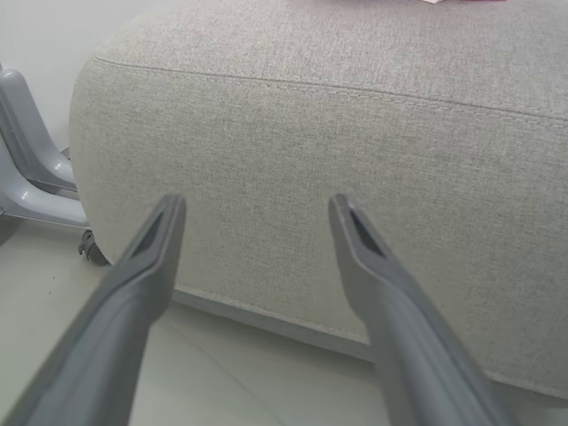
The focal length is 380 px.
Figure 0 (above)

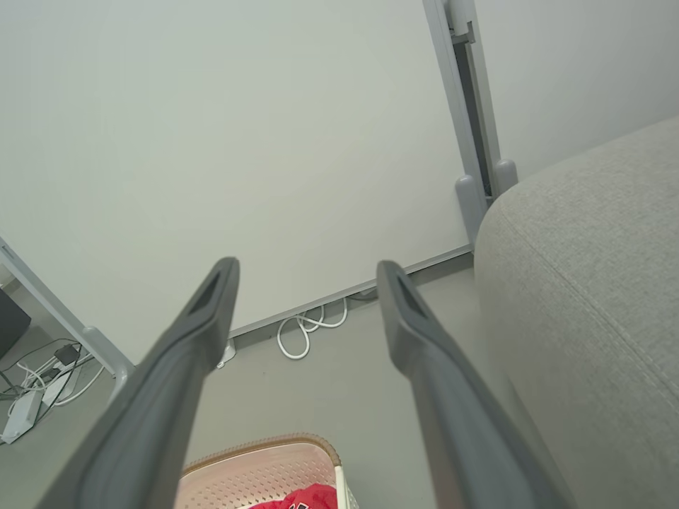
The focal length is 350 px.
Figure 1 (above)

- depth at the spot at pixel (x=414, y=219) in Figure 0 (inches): 9.7
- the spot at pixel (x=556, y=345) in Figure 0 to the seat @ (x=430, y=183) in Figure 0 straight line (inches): 6.0
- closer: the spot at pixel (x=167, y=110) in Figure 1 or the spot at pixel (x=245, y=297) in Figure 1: spot at pixel (x=167, y=110) in Figure 1
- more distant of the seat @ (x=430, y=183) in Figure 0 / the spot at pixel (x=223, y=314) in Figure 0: spot at pixel (x=223, y=314) in Figure 0
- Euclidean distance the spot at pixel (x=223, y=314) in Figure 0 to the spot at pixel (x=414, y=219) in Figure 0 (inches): 9.8
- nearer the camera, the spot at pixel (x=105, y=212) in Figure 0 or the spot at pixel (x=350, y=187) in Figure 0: spot at pixel (x=350, y=187) in Figure 0
